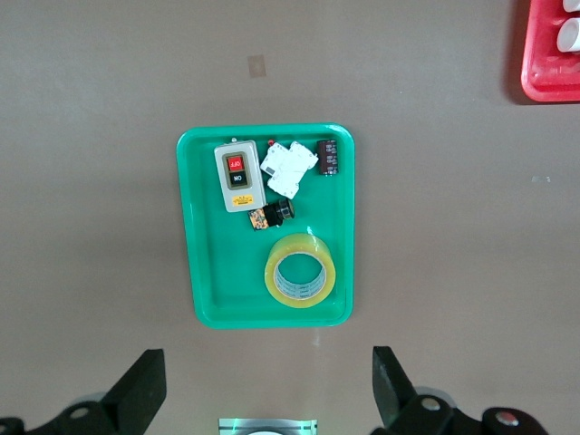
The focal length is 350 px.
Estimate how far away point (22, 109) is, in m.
0.53
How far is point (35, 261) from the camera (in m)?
0.59
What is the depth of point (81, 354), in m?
0.64
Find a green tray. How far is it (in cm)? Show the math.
Location: (208, 273)
Edges: (265, 125), (271, 327)
Apparent size = sqrt((271 - 265)^2 + (327 - 125)^2) = 202 px
True size: about 33.1 cm
Distance from the camera = focal length * true size / apparent size = 350 * 33.1 / 202 = 57.4 cm
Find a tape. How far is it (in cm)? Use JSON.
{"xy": [301, 269], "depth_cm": 59.6}
